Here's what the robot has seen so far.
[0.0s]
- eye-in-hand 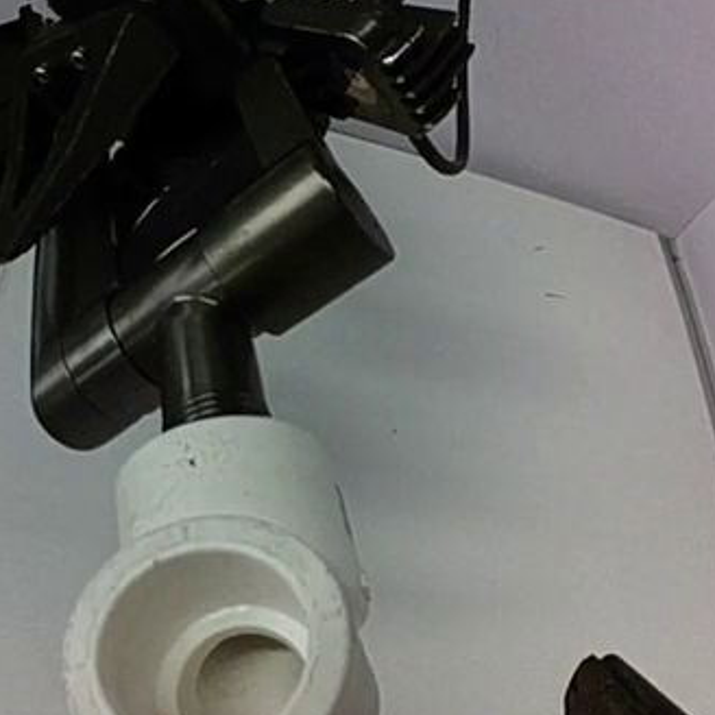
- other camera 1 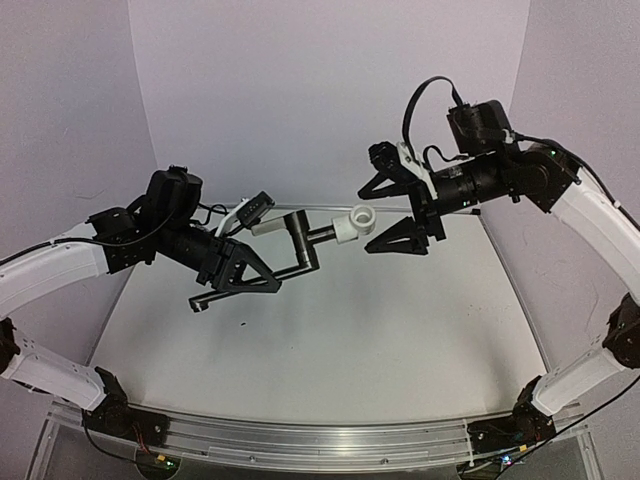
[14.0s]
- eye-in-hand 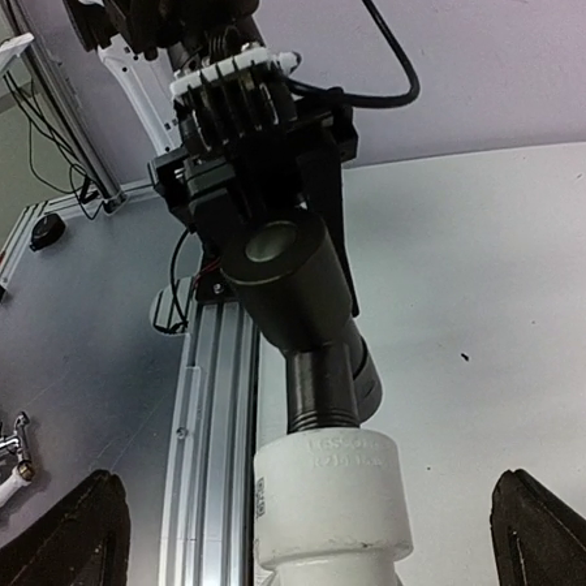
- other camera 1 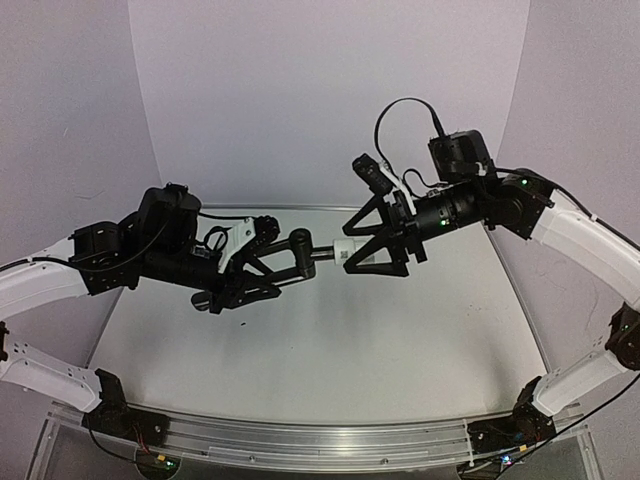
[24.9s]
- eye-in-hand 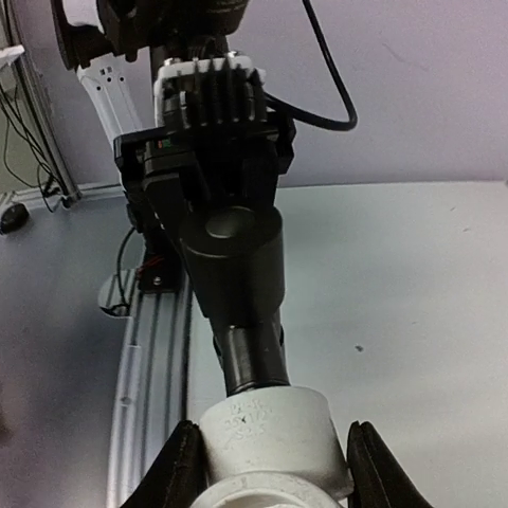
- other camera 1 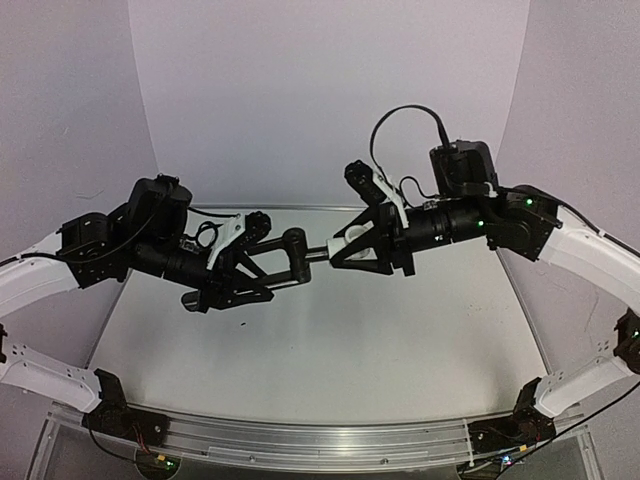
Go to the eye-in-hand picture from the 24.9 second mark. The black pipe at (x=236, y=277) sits 4.8 cm from the gripper's fingertips.
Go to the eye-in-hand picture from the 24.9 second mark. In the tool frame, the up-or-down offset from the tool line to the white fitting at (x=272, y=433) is 1.6 cm up.
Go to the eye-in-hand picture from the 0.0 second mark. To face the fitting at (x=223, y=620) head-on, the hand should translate 1.1 cm to the left and 1.3 cm up.
